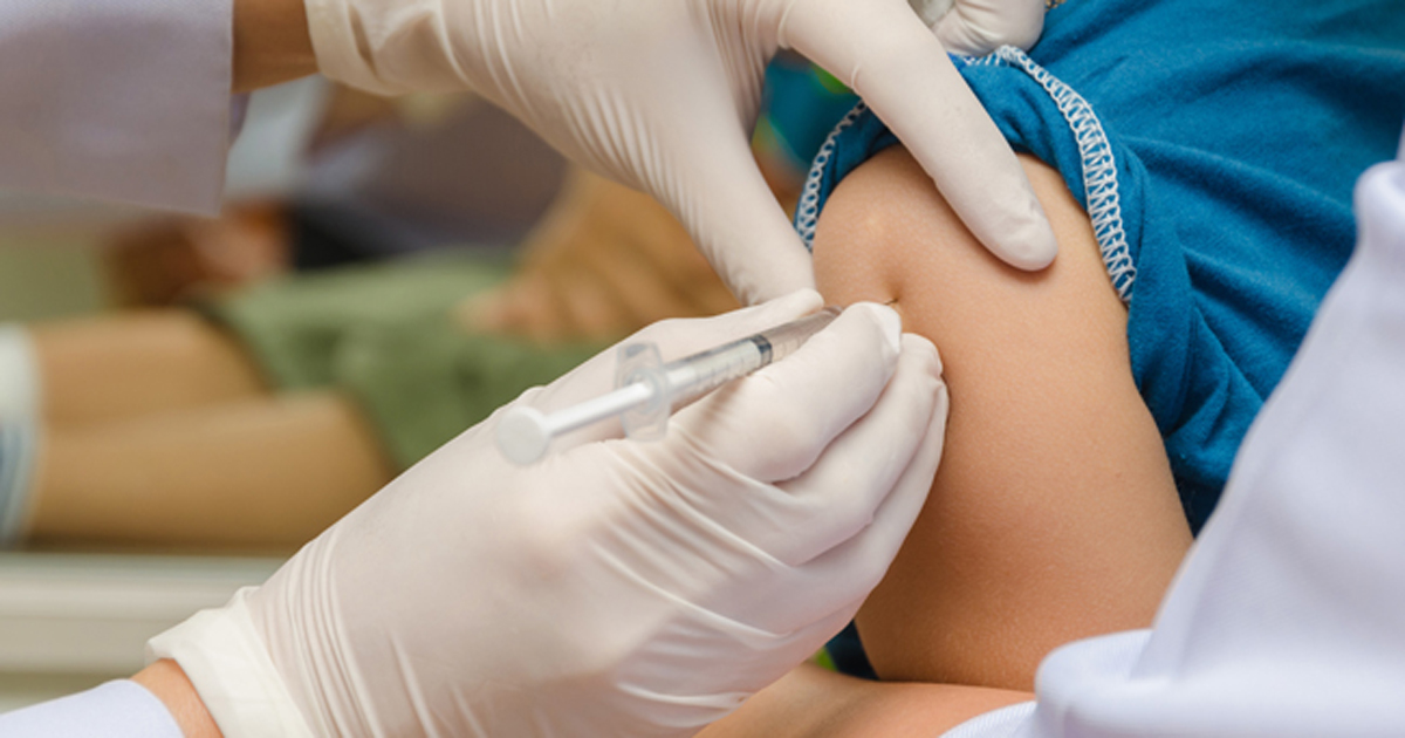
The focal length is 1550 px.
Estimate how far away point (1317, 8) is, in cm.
49.3
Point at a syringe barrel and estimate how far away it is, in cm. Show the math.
Location: (739, 357)
Edge pixels: (667, 388), (838, 311)
Size in the image = √((838 − 667)² + (388 − 311)²) = 188 px
True size ≈ 5.0 cm
Depth = focal length × true size / size in the image = 1550 × 5.0 / 188 = 41.2 cm
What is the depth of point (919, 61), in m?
0.460
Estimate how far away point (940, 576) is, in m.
0.466
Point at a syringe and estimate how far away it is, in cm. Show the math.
Location: (655, 387)
Edge pixels: (498, 445), (837, 314)
Size in the image = √((837 − 498)² + (445 − 314)²) = 363 px
True size ≈ 8.9 cm
Depth = focal length × true size / size in the image = 1550 × 8.9 / 363 = 38.0 cm
